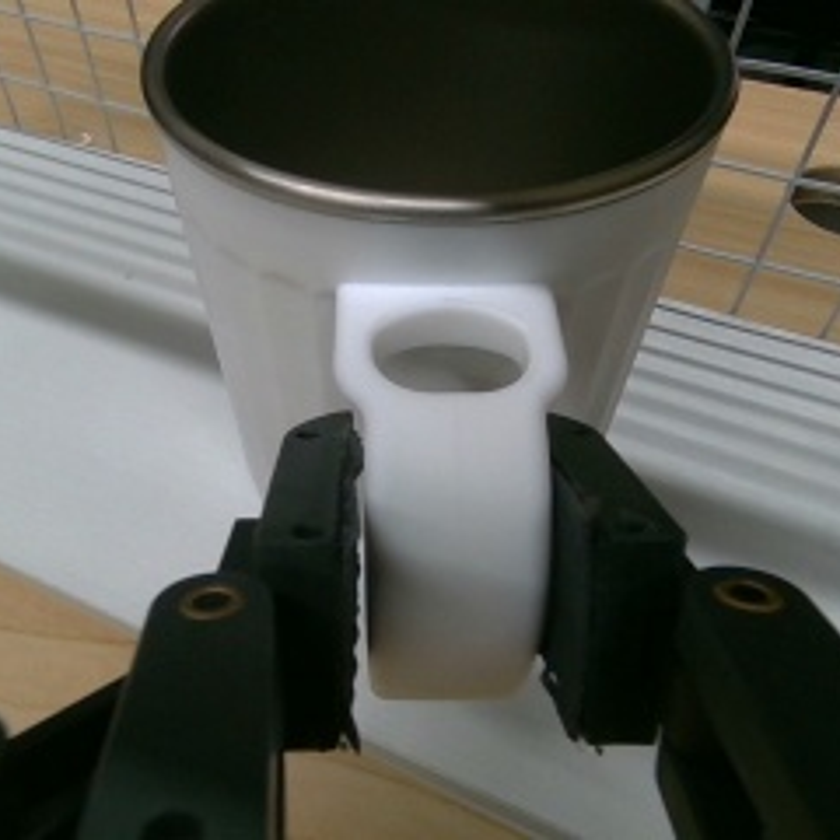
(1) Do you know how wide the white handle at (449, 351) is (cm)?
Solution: Approximately 1.7 centimetres.
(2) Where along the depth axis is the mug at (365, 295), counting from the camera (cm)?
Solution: Approximately 8.3 centimetres.
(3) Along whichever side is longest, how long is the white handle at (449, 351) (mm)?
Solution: Approximately 44 millimetres.
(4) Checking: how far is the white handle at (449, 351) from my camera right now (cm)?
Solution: Approximately 8.8 centimetres.
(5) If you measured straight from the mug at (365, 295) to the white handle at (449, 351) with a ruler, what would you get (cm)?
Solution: Approximately 1.2 centimetres.
